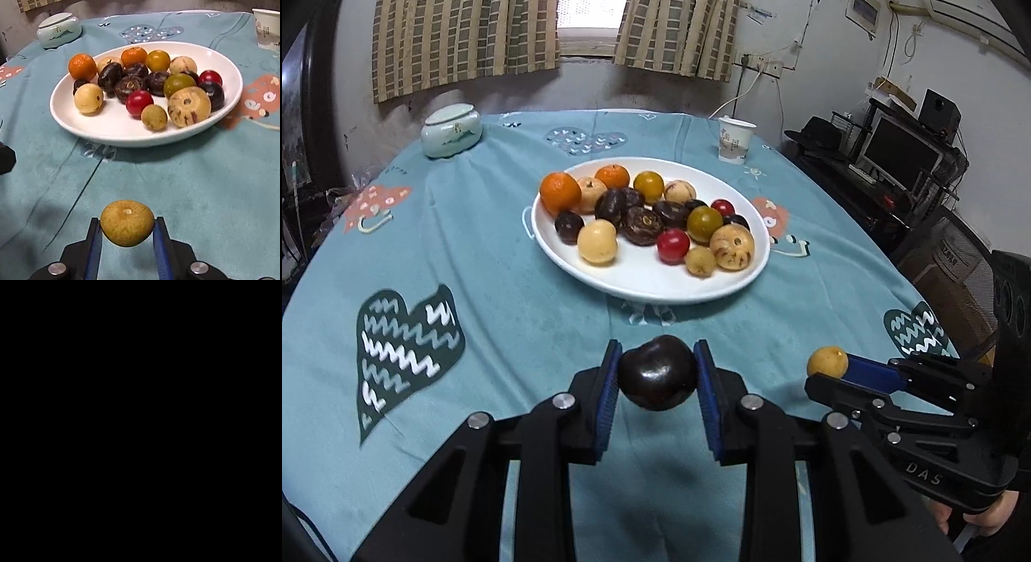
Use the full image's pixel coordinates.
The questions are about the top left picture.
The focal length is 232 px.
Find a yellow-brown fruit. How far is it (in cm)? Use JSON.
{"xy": [127, 227], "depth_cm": 10.6}
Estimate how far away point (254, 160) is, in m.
0.20
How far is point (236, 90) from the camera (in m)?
0.24
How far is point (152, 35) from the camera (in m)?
0.49
